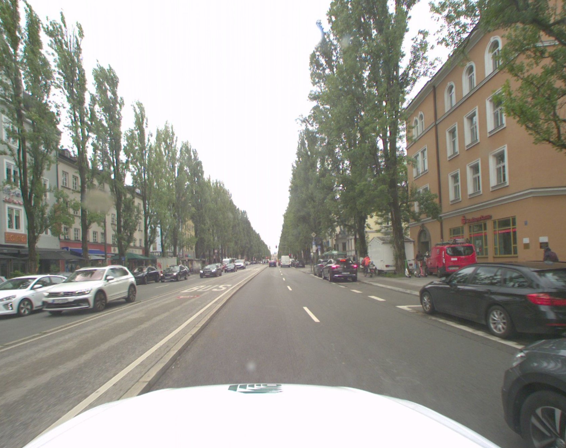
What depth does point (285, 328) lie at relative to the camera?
721 cm

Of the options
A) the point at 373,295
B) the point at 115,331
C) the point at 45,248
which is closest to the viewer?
the point at 115,331

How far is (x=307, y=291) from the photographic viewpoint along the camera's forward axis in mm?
15552

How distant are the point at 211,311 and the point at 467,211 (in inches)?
975

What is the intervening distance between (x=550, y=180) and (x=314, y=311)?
18914 mm

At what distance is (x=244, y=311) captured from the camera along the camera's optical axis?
9.58m

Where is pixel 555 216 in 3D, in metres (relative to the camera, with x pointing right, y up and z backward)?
(15.52, 0.26, -20.69)

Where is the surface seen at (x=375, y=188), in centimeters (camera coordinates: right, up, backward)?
(616, 228, -2360)

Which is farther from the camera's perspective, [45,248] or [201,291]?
[45,248]

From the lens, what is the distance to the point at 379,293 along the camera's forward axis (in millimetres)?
14639

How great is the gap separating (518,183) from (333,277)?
12.5m

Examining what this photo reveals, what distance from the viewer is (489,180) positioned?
24.9 meters

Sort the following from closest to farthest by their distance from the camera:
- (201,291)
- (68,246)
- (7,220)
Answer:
(201,291) → (7,220) → (68,246)

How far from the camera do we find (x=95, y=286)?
35.9 feet

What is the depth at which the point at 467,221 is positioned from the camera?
27348mm

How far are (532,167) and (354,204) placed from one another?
439 inches

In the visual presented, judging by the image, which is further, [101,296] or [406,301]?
[406,301]

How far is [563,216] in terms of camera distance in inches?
814

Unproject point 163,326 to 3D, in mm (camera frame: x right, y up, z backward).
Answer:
(-2754, -2315, -7029)

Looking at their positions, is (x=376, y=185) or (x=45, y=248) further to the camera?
(x=45, y=248)

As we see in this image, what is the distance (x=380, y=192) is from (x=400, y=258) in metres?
5.28

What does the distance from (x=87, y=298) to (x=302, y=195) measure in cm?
5380

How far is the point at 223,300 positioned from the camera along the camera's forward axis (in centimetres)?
1150
